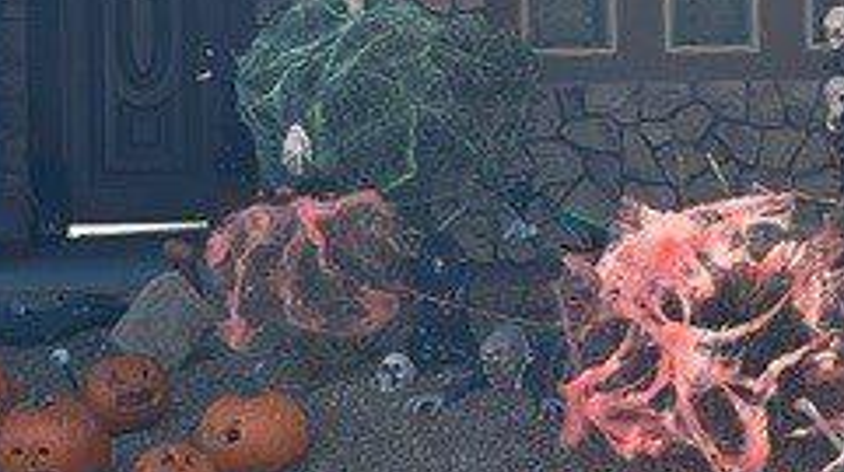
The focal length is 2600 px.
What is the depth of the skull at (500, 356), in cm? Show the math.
Edges: (505, 321), (505, 392)
Real size ~ 28.3 cm
Size in pixels = 392 - 321 = 71 px
Distance from the camera = focal length * real size / size in pixels = 2600 * 28.3 / 71 = 1036.3 cm
